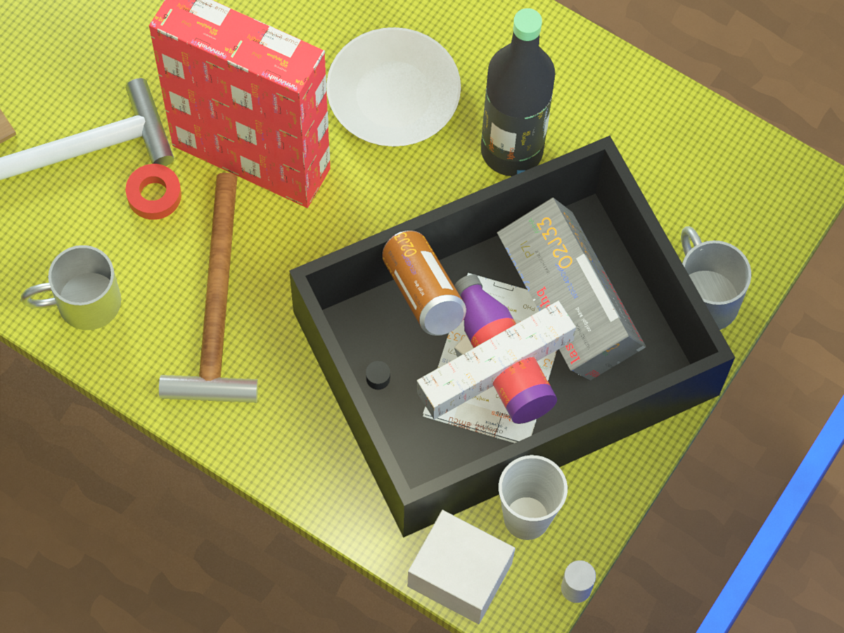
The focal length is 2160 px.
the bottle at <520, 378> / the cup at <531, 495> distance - 0.15 meters
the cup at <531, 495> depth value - 2.41 meters
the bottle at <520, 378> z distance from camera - 2.35 meters
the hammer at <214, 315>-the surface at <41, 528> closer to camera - The hammer at <214, 315>
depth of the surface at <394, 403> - 2.46 meters
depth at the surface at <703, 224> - 2.56 meters
